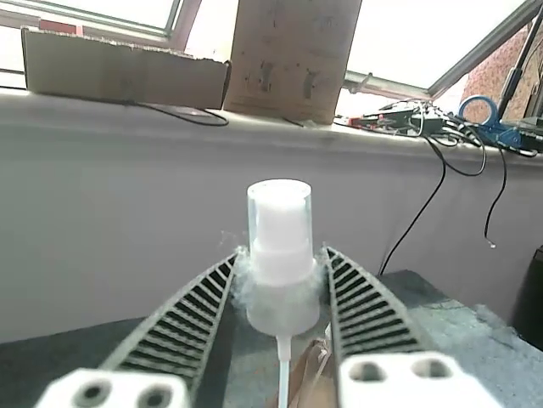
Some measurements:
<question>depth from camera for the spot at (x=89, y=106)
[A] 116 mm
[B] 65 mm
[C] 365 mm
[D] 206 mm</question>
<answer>C</answer>
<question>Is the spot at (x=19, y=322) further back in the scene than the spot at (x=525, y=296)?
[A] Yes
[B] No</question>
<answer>B</answer>
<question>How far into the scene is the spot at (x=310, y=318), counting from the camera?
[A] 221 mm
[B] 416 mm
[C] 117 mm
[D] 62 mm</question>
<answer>C</answer>
